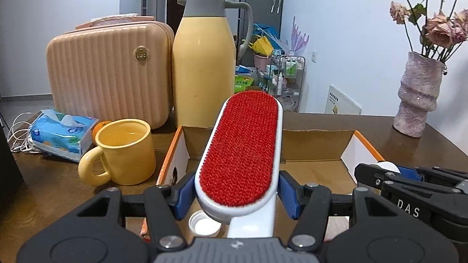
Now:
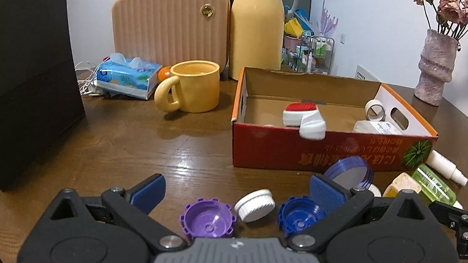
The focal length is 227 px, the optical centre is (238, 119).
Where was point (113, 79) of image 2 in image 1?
[46, 140]
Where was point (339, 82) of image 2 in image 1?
[302, 136]
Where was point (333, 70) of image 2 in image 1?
[304, 89]
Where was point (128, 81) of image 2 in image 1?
[60, 144]
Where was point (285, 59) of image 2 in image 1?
[255, 80]
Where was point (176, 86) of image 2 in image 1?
[102, 157]
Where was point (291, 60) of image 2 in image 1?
[261, 80]
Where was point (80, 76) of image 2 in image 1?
[28, 121]
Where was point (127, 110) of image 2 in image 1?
[61, 176]
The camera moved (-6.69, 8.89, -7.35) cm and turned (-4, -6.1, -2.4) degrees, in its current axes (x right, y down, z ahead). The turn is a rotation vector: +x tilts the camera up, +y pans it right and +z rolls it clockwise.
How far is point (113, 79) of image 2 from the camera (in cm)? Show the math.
In image 1: (46, 140)
Lens distortion: too large to triangulate
Estimated depth ≈ 43.6 cm
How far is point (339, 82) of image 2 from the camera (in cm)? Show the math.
In image 1: (302, 136)
Lens distortion: too large to triangulate
Estimated depth ≈ 45.7 cm
